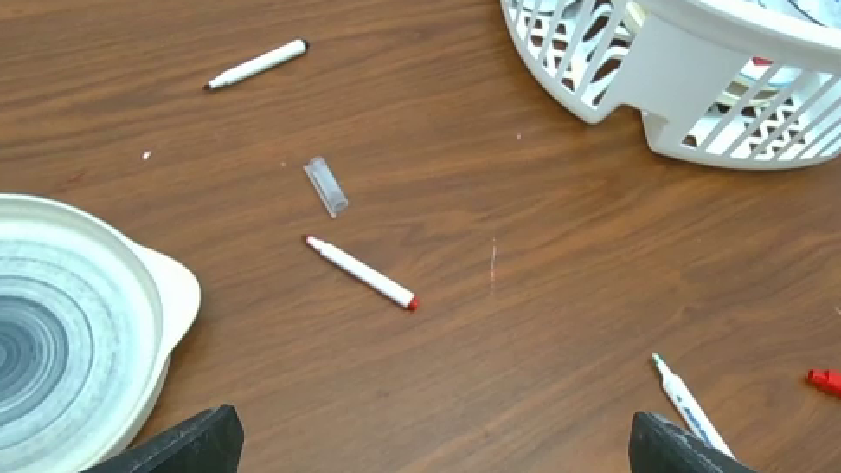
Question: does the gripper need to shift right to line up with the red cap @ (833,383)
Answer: yes

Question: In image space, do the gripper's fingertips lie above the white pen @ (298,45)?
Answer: no

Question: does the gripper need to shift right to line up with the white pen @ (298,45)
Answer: no

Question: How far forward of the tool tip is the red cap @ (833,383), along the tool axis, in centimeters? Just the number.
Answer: 19.6

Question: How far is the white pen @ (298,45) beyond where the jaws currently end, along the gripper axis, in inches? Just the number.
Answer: 16.1

